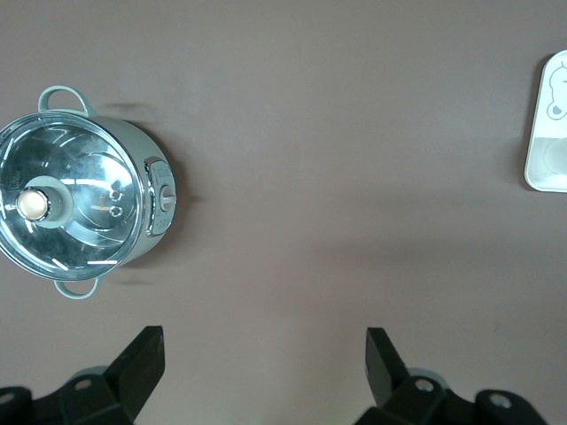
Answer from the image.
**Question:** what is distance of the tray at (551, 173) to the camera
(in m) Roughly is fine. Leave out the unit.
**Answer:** 0.56

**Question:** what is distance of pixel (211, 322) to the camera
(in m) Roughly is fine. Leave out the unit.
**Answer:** 0.65

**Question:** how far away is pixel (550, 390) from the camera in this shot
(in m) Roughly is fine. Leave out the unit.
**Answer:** 0.64

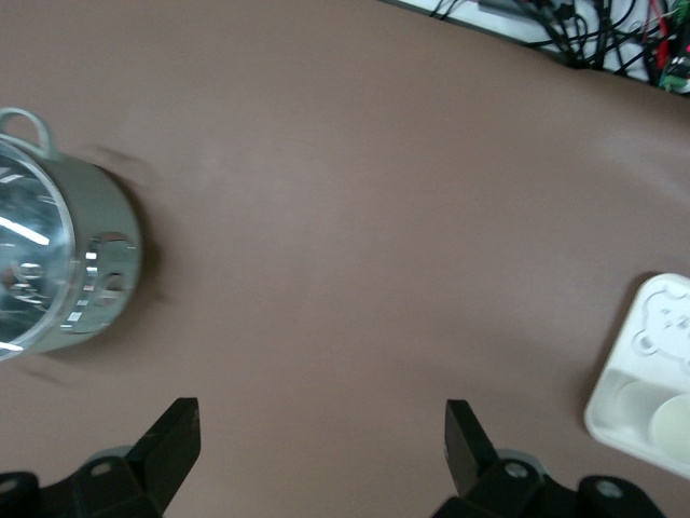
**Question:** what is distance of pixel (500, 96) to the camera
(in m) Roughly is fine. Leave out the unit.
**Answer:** 0.52

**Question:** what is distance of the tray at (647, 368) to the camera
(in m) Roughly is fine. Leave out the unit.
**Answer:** 0.51

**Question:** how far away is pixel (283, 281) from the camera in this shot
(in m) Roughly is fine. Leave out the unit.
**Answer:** 0.54

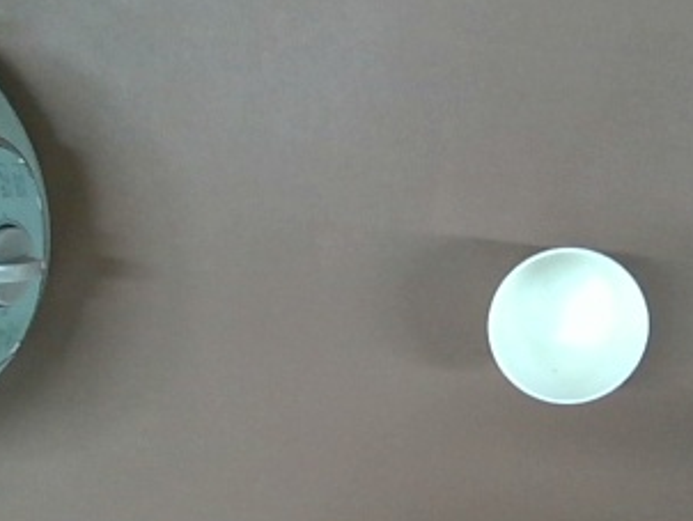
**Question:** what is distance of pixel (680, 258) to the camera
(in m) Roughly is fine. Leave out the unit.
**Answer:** 0.49

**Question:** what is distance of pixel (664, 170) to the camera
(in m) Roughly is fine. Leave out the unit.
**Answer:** 0.48

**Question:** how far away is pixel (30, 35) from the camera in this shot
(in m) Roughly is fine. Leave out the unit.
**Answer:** 0.53

